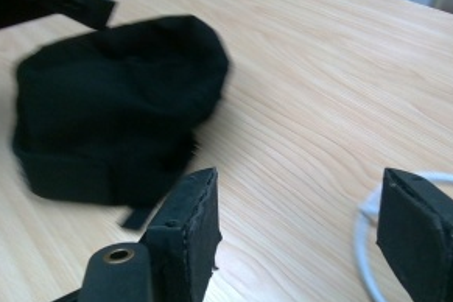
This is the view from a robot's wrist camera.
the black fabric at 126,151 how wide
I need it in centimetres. approximately 13 cm
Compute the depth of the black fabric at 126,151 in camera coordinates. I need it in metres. approximately 0.22 m
